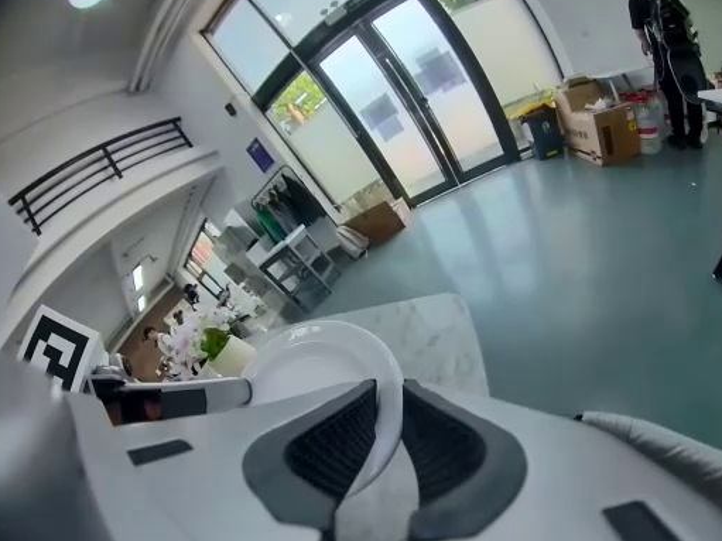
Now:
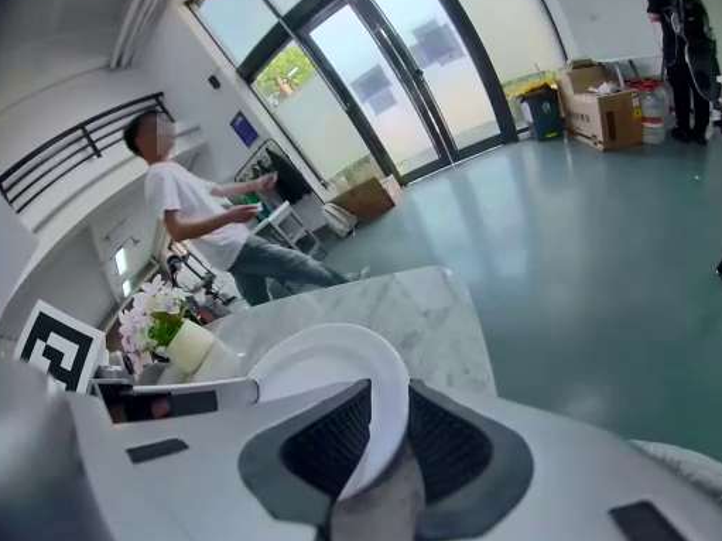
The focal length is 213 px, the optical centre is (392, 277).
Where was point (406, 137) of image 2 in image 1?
[413, 161]
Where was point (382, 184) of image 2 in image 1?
[392, 207]
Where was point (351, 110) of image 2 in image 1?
[360, 137]
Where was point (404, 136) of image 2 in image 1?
[412, 160]
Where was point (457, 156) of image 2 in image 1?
[463, 177]
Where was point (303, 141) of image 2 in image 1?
[316, 167]
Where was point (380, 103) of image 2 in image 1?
[388, 130]
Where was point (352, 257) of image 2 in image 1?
[365, 277]
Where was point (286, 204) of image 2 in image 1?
[301, 227]
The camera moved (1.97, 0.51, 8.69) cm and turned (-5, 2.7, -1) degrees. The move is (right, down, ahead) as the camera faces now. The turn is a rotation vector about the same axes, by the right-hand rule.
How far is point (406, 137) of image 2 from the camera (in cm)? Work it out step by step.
Match in image 1: (413, 161)
Lens distortion: too large to triangulate
Depth by eye ≈ 231.7 cm
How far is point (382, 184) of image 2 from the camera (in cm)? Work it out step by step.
Match in image 1: (392, 207)
Lens distortion: small
Without the rotation = (392, 207) rotated by (5, -2.7, 1) degrees = (383, 186)
Shift in y = 186 - 184 = 2 px, too small to triangulate
Depth by eye ≈ 227.3 cm
